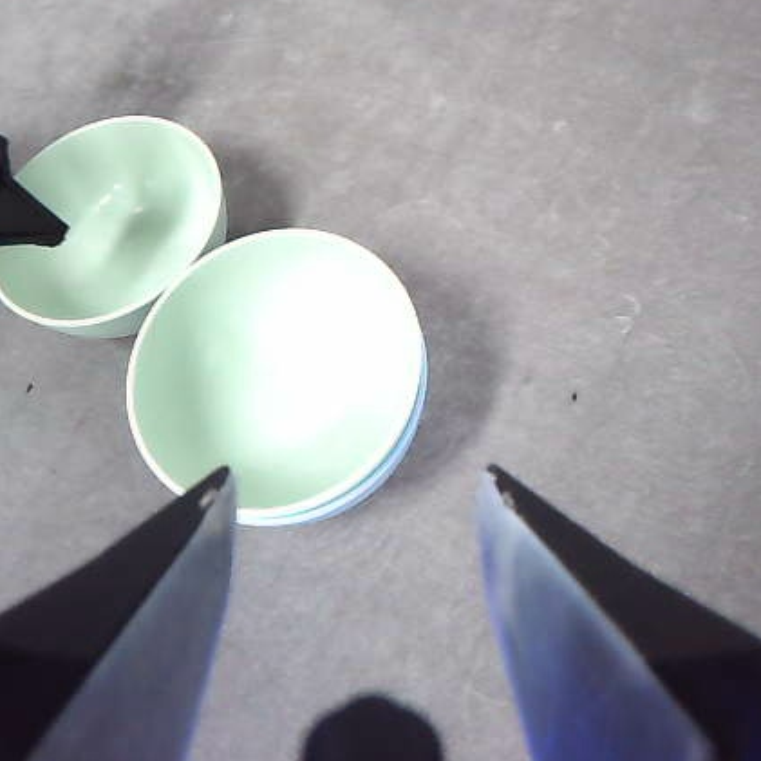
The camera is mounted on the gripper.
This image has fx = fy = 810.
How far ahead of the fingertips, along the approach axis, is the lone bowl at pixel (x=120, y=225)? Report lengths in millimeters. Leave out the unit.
379
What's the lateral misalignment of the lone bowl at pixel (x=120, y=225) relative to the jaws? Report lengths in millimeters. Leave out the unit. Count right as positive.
-147
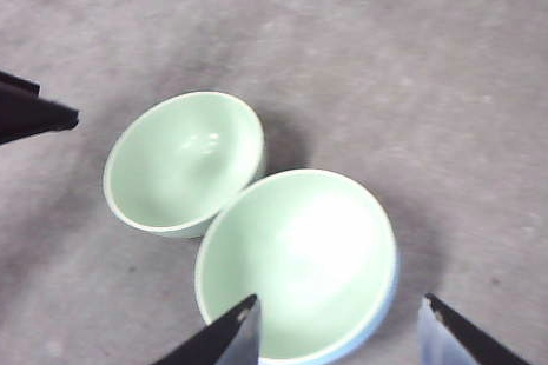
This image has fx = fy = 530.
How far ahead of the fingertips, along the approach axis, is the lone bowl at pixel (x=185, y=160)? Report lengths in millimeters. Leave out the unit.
364
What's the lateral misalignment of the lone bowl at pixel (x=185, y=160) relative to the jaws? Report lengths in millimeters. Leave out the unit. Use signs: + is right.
-145
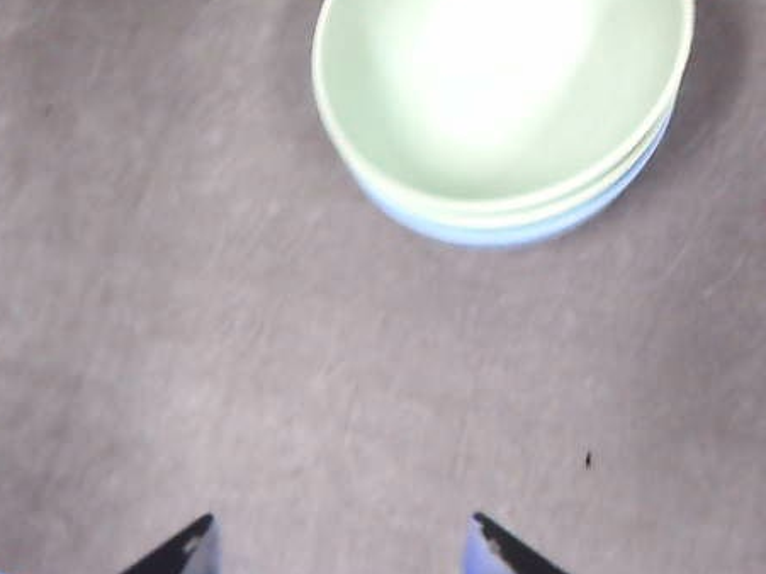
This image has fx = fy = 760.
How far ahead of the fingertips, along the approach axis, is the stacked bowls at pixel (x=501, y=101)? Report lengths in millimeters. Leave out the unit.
273
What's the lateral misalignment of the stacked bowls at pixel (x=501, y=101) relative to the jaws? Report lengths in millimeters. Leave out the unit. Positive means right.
75
